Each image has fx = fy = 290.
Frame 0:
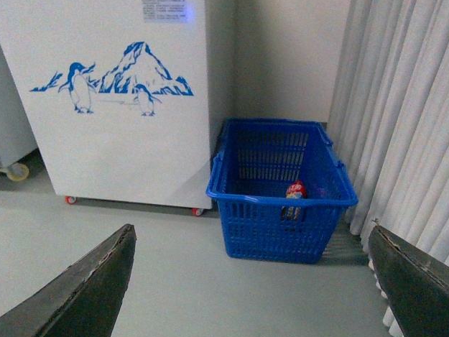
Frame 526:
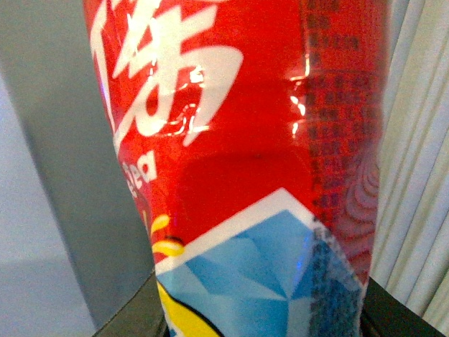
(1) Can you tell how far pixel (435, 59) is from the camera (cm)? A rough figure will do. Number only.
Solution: 39
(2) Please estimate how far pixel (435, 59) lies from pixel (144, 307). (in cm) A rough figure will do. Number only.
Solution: 49
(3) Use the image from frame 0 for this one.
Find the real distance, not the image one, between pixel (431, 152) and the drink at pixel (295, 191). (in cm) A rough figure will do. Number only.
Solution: 46
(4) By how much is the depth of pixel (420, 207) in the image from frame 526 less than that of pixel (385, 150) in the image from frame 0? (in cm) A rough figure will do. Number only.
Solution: 25
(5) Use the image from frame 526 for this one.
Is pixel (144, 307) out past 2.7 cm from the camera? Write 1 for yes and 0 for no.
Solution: 1
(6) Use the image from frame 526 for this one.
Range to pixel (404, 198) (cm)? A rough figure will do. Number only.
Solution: 47
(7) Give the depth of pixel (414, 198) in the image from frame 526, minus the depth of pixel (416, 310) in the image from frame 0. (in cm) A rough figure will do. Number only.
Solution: 37
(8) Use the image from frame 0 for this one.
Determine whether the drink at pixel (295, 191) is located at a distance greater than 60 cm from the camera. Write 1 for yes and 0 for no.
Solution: 1
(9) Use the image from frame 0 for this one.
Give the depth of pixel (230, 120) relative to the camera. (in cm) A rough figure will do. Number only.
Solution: 98
